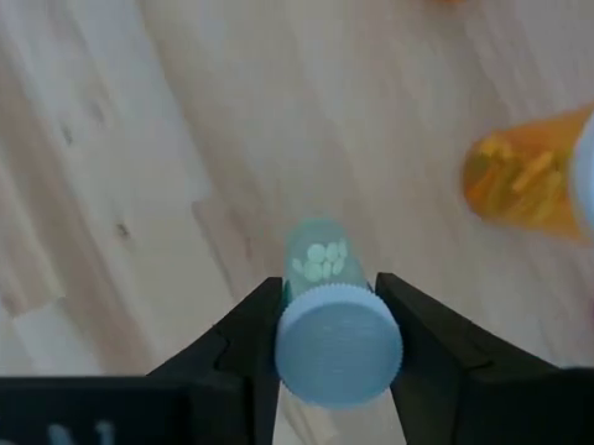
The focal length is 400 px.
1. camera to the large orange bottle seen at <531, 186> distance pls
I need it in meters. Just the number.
0.124
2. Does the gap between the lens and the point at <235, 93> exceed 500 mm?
No.
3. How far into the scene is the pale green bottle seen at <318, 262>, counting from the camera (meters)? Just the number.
0.096
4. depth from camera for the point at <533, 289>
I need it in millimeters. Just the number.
157
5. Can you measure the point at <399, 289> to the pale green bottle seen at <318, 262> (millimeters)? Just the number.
20
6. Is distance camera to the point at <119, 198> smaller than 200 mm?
No.
